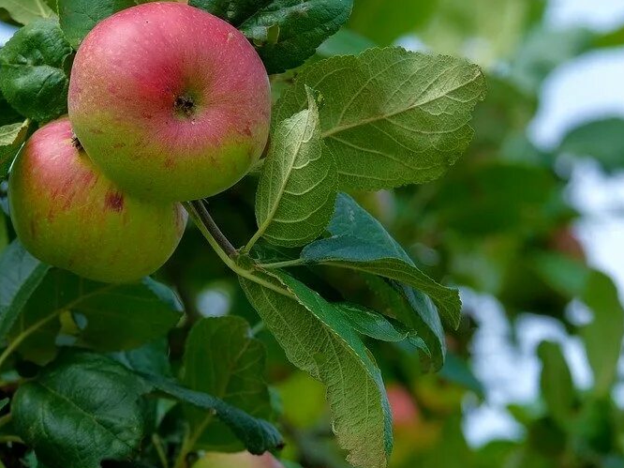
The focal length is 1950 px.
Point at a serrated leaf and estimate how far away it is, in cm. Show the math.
Location: (392, 113)
Opposite edges: (276, 108), (468, 115)
Size in the image = sqrt((468 - 276)^2 + (115 - 108)^2) = 192 px
Physical size: about 7.1 cm
Depth = focal length * physical size / size in the image = 1950 * 7.1 / 192 = 72.1 cm
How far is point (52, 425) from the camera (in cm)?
78.2
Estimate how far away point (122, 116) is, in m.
0.690
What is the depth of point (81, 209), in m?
0.722
